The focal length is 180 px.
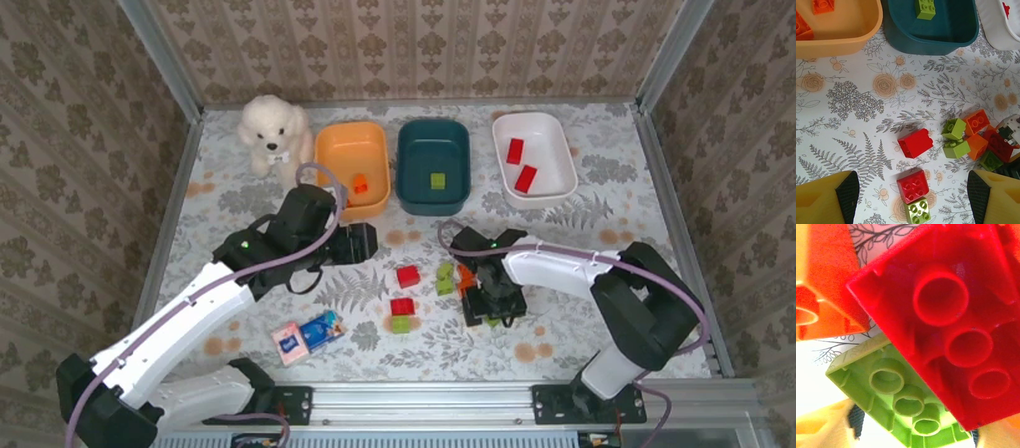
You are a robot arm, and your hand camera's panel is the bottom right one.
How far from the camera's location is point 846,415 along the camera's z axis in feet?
0.235

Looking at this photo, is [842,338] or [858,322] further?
[842,338]

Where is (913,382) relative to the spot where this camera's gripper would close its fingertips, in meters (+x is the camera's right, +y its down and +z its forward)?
(-0.002, -0.016, -0.019)

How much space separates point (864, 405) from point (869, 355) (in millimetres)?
22

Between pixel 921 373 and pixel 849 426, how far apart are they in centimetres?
4.6

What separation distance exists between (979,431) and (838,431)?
5.7cm

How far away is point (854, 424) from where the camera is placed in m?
0.078

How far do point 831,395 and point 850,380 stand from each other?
0.028 metres

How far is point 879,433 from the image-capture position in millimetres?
105

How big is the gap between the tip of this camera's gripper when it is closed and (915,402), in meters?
0.019

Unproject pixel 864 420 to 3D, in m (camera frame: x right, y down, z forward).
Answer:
(-0.023, 0.046, 0.099)

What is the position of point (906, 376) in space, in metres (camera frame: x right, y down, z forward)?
(-0.001, 0.016, 0.072)

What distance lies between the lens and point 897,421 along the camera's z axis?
8.9 centimetres

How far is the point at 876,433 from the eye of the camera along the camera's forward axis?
105mm

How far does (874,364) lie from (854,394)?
15 millimetres

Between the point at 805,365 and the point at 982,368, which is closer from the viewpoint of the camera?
the point at 982,368

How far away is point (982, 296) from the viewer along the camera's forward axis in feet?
0.141

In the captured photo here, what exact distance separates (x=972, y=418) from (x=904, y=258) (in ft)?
0.166

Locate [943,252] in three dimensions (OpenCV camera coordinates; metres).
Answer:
(0.008, -0.018, 0.038)

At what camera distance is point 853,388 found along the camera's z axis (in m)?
0.070

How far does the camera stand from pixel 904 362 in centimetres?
6.8

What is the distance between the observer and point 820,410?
76 millimetres

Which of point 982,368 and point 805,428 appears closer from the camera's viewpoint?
point 982,368

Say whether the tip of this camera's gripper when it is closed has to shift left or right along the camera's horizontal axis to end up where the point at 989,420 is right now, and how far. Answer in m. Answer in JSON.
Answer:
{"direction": "right", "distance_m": 0.021}
